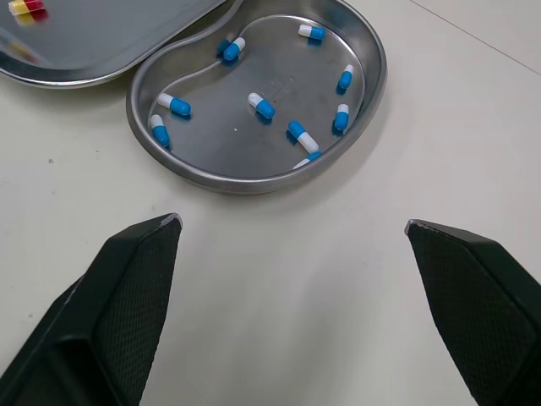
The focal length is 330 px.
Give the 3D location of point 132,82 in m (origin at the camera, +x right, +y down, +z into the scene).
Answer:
(-0.074, -0.065, 0.175)

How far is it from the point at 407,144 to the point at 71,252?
0.681 ft

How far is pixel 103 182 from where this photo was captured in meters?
0.173

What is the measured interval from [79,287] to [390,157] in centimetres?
19.6

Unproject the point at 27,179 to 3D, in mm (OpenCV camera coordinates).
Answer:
(-123, -13, 166)

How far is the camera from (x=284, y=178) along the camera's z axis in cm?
16.9

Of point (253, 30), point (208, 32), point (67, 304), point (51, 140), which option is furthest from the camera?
point (253, 30)

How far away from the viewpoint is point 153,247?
0.079 meters

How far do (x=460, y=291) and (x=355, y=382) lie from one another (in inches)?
3.85

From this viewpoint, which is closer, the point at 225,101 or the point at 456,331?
the point at 456,331

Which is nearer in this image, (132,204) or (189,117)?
(132,204)

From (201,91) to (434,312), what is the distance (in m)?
0.179

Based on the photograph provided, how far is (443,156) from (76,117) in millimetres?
230

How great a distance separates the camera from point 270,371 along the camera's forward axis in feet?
0.486

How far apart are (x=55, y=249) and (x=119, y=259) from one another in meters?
0.113

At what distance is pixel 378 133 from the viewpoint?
0.728 feet

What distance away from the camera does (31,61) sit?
0.194 metres

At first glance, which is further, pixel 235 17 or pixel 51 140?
pixel 235 17

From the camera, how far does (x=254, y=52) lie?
23.0 centimetres

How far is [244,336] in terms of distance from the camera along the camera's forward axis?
0.499 feet

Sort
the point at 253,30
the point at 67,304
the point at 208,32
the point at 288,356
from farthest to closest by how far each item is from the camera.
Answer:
the point at 253,30, the point at 208,32, the point at 288,356, the point at 67,304

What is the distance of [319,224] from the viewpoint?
18.4 centimetres

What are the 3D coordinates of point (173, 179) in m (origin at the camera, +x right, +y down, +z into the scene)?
(-0.053, -0.014, 0.181)
